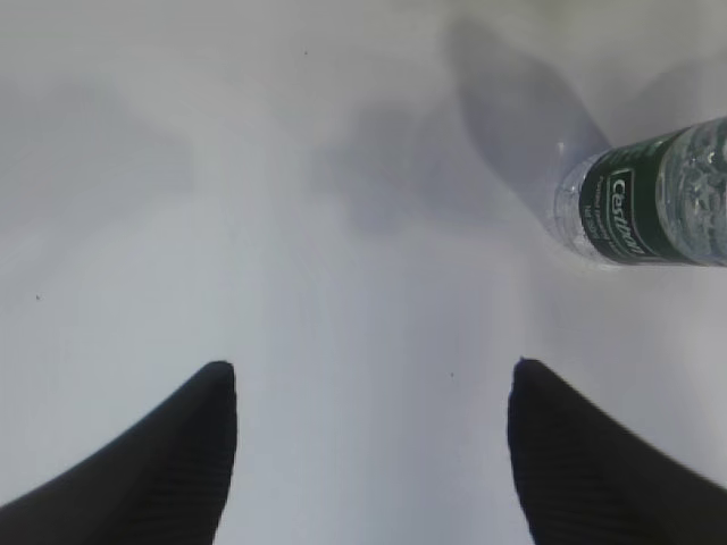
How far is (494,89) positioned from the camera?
0.298 metres

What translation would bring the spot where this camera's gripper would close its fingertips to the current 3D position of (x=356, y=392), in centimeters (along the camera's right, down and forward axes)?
(-0.6, 3.7, 16.0)

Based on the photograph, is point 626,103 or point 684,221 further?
point 626,103

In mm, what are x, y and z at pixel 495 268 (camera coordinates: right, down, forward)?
(70, 7, 296)

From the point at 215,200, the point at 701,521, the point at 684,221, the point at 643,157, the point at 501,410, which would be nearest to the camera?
the point at 701,521

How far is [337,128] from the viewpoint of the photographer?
0.280 metres

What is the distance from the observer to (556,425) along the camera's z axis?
95 millimetres

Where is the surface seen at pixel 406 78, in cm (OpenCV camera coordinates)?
(2.2, -9.0, 28.8)

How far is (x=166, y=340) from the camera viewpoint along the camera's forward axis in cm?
26.3

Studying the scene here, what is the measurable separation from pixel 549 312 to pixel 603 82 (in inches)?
5.14

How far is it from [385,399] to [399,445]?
25mm

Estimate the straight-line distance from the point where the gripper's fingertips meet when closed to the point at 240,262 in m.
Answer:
0.164

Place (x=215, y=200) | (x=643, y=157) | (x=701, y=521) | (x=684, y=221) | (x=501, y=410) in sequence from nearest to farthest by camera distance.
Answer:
1. (x=701, y=521)
2. (x=684, y=221)
3. (x=643, y=157)
4. (x=215, y=200)
5. (x=501, y=410)

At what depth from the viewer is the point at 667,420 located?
316 millimetres

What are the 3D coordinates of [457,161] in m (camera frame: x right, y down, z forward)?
(0.049, -0.049, 0.293)

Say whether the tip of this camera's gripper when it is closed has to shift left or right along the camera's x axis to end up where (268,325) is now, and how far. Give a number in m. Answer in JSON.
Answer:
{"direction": "left", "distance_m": 0.048}

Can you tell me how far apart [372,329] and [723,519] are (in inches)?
8.65

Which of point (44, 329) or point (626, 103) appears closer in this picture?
point (44, 329)

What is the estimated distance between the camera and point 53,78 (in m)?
0.255

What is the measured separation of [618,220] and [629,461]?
0.628ft

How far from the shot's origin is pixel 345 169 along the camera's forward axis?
281 millimetres

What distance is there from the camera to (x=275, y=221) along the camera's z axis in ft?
0.898

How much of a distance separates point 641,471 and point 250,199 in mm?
222

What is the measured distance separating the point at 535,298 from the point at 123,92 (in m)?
0.229

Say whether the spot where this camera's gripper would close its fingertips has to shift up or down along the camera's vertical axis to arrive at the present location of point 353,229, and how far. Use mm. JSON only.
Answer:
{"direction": "up", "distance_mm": 44}

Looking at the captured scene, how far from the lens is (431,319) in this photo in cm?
28.9

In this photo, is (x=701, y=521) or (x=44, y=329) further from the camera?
(x=44, y=329)
